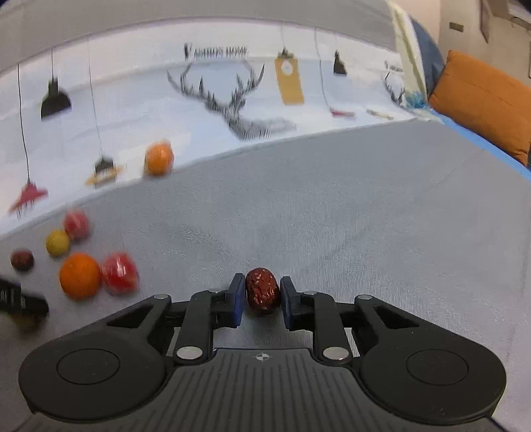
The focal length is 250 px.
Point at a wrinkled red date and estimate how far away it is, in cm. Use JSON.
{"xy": [262, 295], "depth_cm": 12.4}
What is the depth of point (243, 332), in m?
0.140
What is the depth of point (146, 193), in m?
0.251
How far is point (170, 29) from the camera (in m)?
0.312
